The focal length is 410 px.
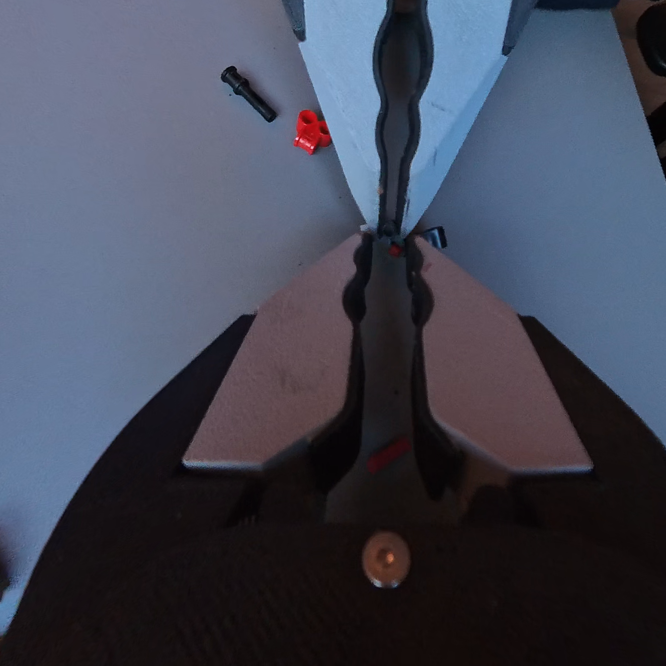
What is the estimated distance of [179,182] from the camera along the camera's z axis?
14.8cm

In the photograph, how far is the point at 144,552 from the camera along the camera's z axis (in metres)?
0.06

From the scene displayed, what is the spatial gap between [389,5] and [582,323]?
0.511ft

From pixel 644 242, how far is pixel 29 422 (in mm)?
272

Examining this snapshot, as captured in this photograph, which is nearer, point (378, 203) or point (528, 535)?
point (528, 535)

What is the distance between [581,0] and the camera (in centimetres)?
20.4

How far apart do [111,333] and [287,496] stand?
0.319 ft

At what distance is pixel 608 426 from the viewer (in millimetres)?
67

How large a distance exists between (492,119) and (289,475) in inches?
7.76

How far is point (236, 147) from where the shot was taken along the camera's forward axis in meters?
0.15

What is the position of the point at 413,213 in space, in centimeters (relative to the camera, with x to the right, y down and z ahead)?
(2.8, -4.2, 13.3)

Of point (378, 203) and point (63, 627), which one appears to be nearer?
point (63, 627)

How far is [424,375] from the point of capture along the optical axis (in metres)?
0.08

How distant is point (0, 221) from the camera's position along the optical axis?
135 millimetres

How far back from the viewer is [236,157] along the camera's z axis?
15.4cm

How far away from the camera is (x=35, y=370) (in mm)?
132

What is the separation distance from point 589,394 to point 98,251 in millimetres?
144

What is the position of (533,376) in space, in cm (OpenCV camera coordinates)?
(4.0, 0.8, 7.7)

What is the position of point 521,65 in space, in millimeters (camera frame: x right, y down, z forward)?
(107, -152, 198)

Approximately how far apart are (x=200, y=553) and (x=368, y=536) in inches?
0.82
